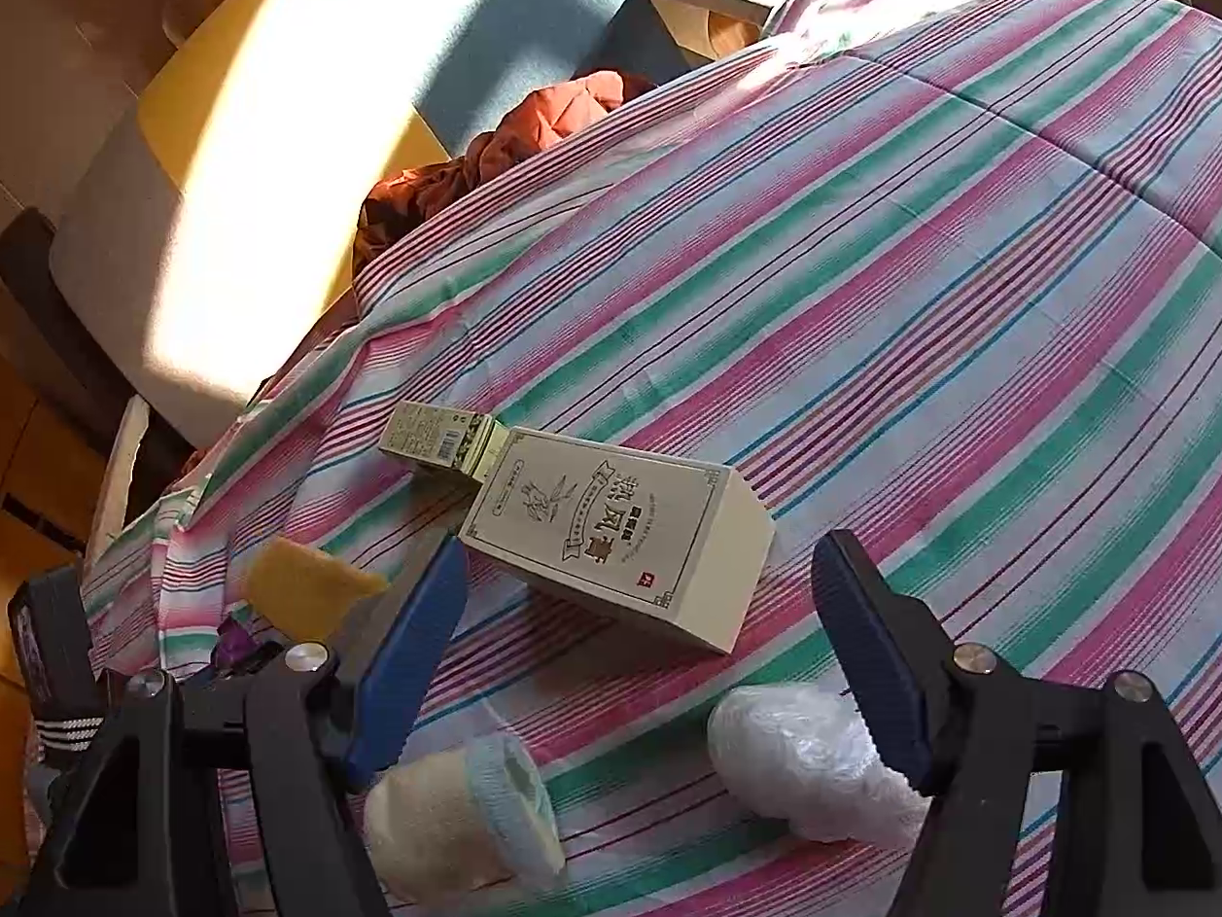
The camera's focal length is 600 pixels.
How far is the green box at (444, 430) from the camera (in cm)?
28.6
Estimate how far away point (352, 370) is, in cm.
36.4
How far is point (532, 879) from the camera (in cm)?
16.1
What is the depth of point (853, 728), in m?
0.131
